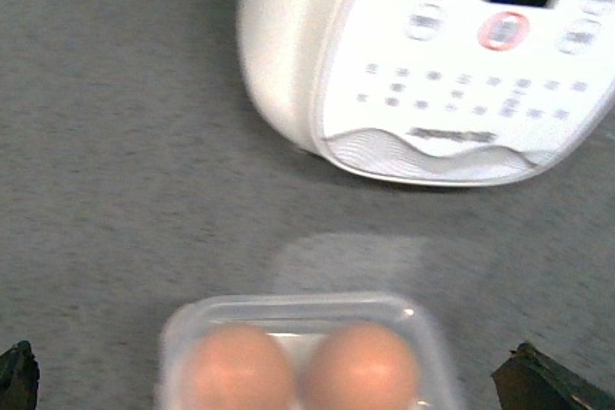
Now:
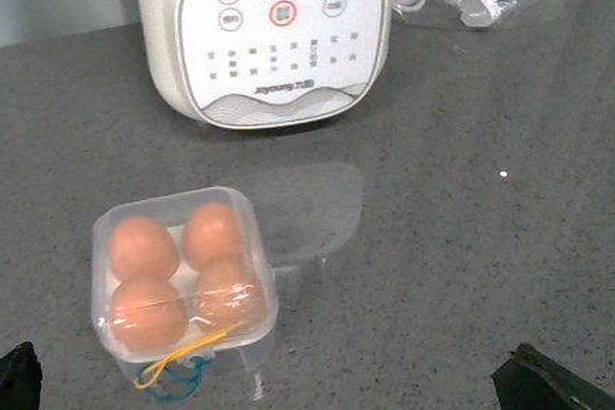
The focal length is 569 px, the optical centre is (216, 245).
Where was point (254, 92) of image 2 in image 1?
[408, 133]
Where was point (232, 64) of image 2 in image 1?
[395, 88]
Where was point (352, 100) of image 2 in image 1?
[529, 170]
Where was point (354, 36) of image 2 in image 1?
[580, 87]
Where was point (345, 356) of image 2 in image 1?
out of view
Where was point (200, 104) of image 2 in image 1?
[327, 132]
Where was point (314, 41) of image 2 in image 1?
[523, 82]
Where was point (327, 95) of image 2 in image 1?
[500, 158]
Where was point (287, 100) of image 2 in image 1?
[446, 152]
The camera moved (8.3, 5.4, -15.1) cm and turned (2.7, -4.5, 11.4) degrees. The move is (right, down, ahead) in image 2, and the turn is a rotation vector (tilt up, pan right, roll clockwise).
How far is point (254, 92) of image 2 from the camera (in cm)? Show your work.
Same point in image 1: (408, 133)
Lens distortion: small
With the camera's turn undone = (408, 133) rotated by (-2.7, 4.5, -11.4) degrees = (433, 117)
Parallax in x = 433 - 254 = 179 px
Pixels from centre = 433 - 216 = 217 px
Depth = (focal length * move right - pixels from centre * move ahead) / parallax = (569 * 8.3 - 217 * (-15.1)) / 179 = (4722.7 - (-3276.7)) / 179 = 7999.4 / 179 = 44.7 cm
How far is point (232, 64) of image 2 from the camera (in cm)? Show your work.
Same point in image 1: (395, 88)
Lens distortion: small
With the camera's turn undone = (395, 88) rotated by (-2.7, 4.5, -11.4) degrees = (410, 76)
Parallax in x = 410 - 232 = 178 px
Pixels from centre = 410 - 216 = 194 px
Depth = (focal length * move right - pixels from centre * move ahead) / parallax = (569 * 8.3 - 194 * (-15.1)) / 178 = (4722.7 - (-2929.4)) / 178 = 7652.1 / 178 = 43.0 cm
